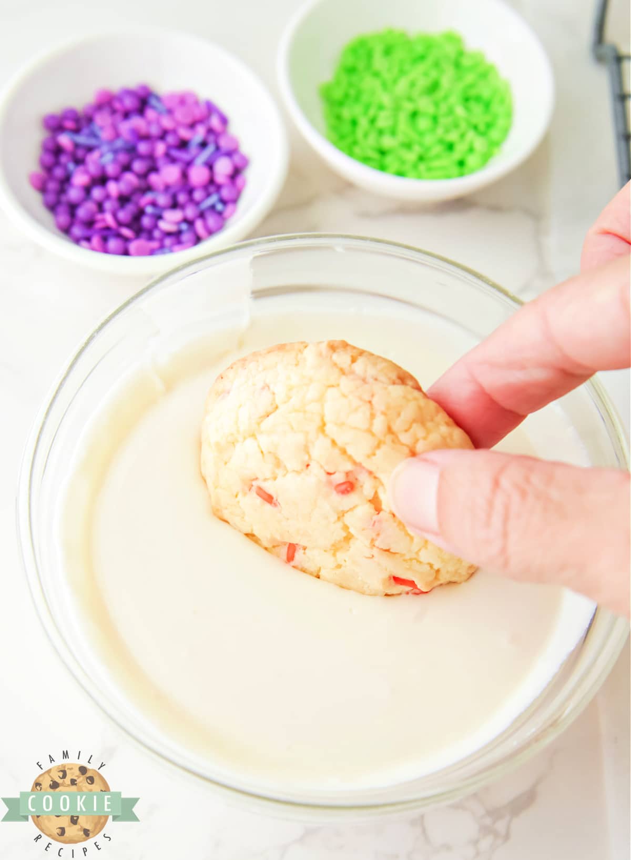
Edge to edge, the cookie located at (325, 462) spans 6 cm.
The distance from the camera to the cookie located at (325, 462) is 23 cm.
